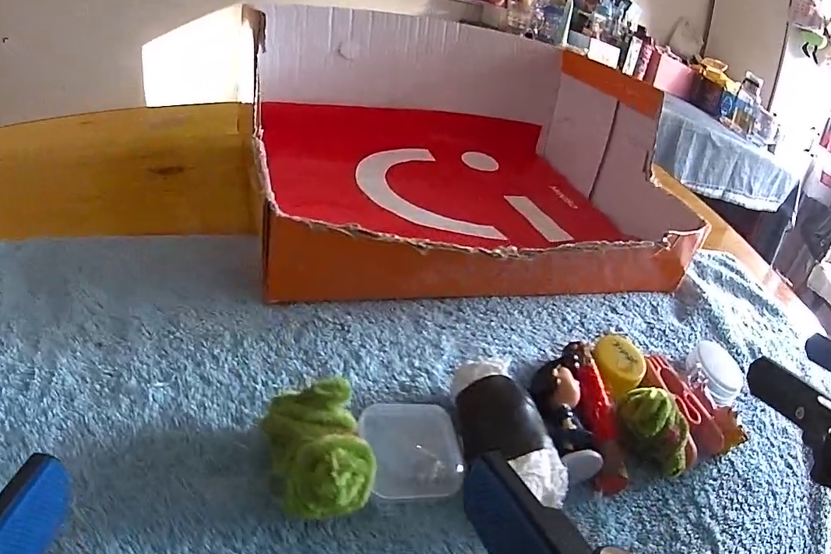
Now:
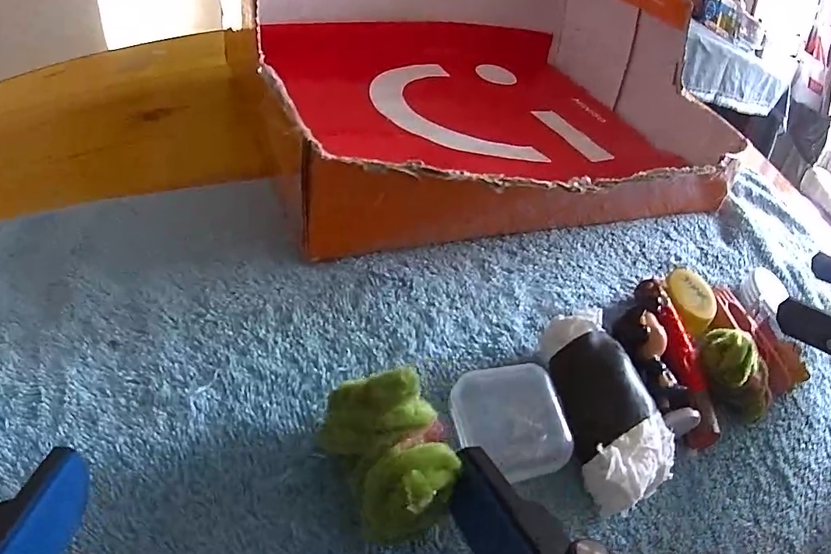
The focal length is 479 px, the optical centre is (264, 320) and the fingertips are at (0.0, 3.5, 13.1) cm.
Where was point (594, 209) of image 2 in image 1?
[539, 282]
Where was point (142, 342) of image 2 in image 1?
[122, 346]
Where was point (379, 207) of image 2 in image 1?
[325, 263]
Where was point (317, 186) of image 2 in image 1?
[273, 241]
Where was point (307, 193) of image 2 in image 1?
[266, 246]
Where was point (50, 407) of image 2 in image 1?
[40, 384]
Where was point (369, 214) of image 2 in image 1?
[317, 268]
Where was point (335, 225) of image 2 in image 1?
[289, 275]
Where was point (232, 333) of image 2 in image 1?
[193, 348]
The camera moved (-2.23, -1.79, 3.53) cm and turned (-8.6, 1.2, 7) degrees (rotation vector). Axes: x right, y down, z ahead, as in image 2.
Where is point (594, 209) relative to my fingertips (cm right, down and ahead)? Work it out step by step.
Same point in image 1: (539, 282)
Lens distortion: too large to triangulate
Depth by eye ≈ 16.9 cm
Right of the camera ≈ 14.4 cm
Down from the camera ≈ -4.8 cm
From the fingertips = (right, down, depth) - fingertips = (14.4, -4.8, 16.9) - (0.0, 3.5, 13.1) = (14.4, -8.3, 3.8) cm
Between the fingers? no
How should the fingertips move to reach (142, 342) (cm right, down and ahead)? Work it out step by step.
Same point in image 1: (122, 346)
Lens distortion: small
Corrected for the turn = (122, 346) rotated by (8.6, -1.2, -7) degrees = (111, 292)
Shift in y = 292 - 342 = -50 px
Pixels from centre = 292 - 320 = -28 px
Depth = (focal length * move down - pixels from centre * move ahead) / shift = (479 * (-1.79) - (-28) * 3.53) / (-50) = (-857.41 - (-98.84)) / (-50) = -758.57 / (-50) = 15.2 cm
Right of the camera = (x - centre x) * depth / focal length = (142 - 264) * 15.2 / 479 = -3.9 cm
Down from the camera = (y - centre y) * depth / focal length = (342 - 320) * 15.2 / 479 = 0.7 cm
From the fingertips = (right, down, depth) - fingertips = (-3.9, 0.7, 15.2) - (0.0, 3.5, 13.1) = (-3.9, -2.8, 2.1) cm
Between the fingers? no
